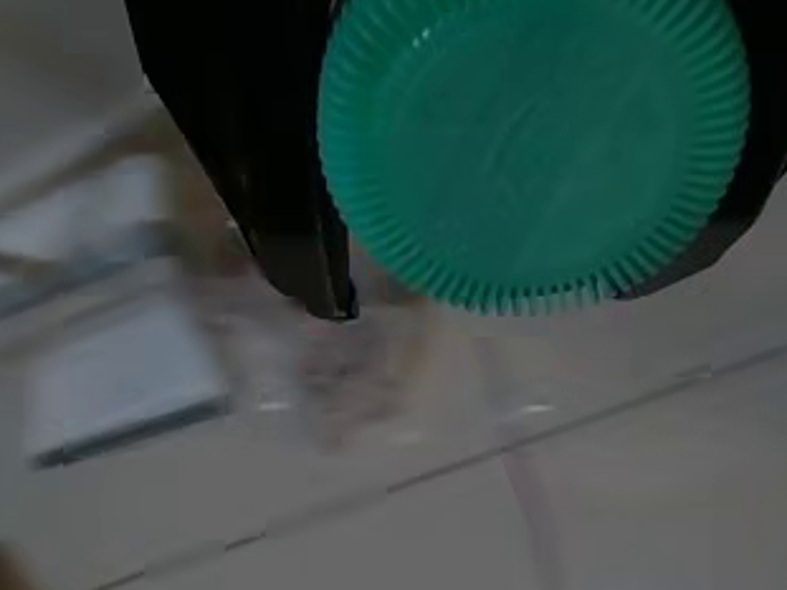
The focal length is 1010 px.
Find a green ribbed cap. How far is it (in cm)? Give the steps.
Location: (535, 117)
Endpoints: (320, 83), (747, 83)
Size in pixels = 747 - 320 = 427 px
True size ≈ 2.9 cm
Depth = focal length × true size / size in pixels = 1010 × 2.9 / 427 = 6.9 cm
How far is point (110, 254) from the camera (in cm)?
80.2
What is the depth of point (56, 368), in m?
0.90
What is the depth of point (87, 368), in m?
0.88
